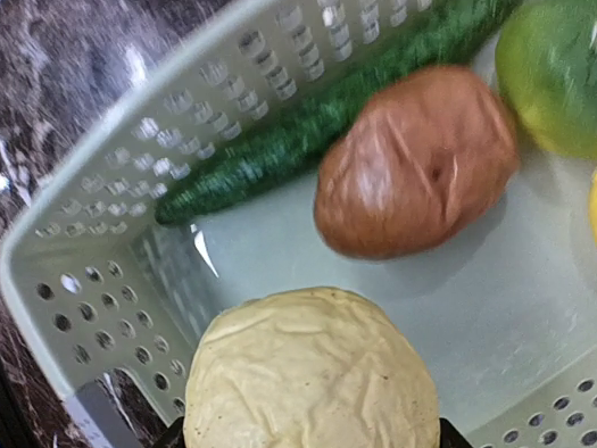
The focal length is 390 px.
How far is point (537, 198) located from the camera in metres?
0.160

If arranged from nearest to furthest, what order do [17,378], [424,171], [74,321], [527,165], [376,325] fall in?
[376,325], [424,171], [74,321], [527,165], [17,378]

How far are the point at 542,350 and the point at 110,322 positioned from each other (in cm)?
20.8

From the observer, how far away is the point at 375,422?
6.8 centimetres

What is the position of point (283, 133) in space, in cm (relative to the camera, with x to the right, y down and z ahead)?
(-0.6, -3.7, 15.7)

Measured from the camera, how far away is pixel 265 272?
0.612 feet

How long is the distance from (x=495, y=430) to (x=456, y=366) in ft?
0.134

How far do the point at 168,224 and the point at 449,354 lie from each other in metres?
0.151

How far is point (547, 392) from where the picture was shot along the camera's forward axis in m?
0.155

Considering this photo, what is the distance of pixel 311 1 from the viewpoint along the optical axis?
108 mm

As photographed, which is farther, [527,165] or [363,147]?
[527,165]

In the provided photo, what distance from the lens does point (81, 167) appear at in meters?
0.115

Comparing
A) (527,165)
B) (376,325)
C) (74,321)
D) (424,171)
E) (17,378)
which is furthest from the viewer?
(17,378)

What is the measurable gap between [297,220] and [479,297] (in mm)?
94

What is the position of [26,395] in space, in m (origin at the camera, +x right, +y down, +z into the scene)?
(-0.215, 0.130, 0.234)

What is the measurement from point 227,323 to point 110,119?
7.3 centimetres

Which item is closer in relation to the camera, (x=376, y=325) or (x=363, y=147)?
(x=376, y=325)

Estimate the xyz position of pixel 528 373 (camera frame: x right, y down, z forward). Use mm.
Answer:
(116, 75, 163)

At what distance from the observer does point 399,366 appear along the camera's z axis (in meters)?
0.078

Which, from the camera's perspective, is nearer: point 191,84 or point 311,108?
point 191,84

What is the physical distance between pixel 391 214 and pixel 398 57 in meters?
0.071

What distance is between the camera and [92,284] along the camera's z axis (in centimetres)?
16.0

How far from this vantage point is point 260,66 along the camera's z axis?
0.128 meters
